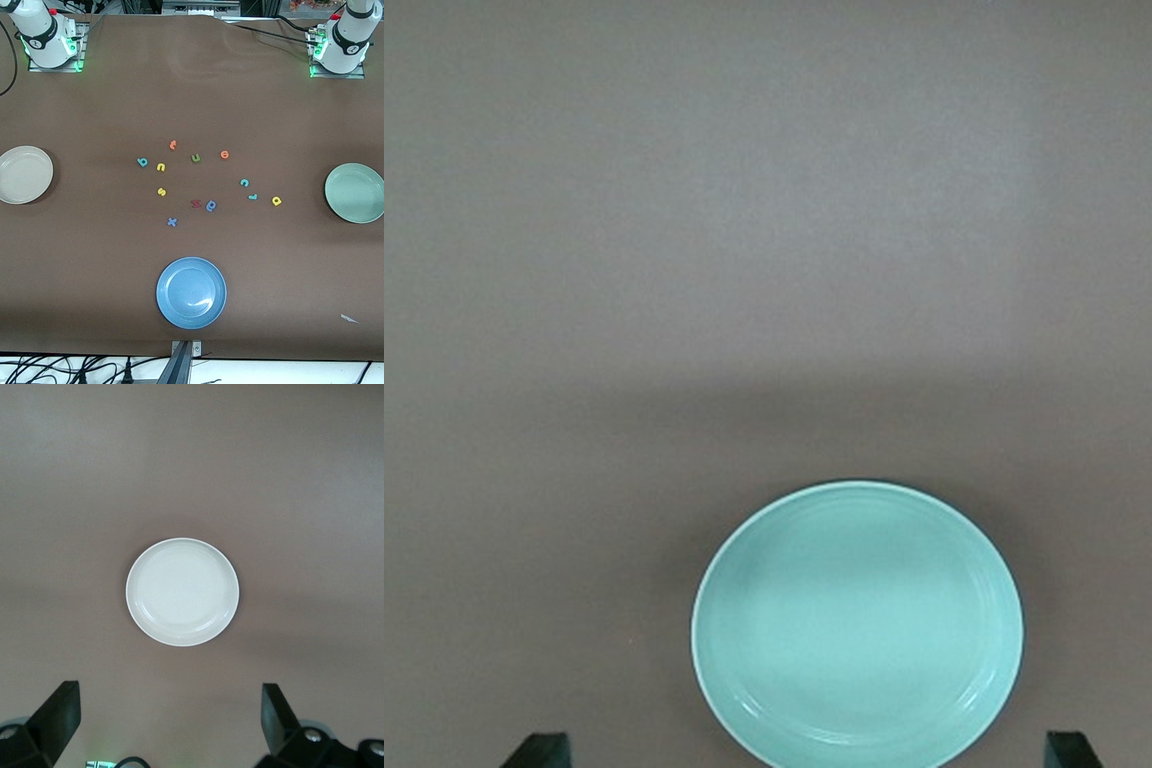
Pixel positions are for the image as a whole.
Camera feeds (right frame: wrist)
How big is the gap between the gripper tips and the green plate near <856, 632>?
About 339 millimetres straight-line.
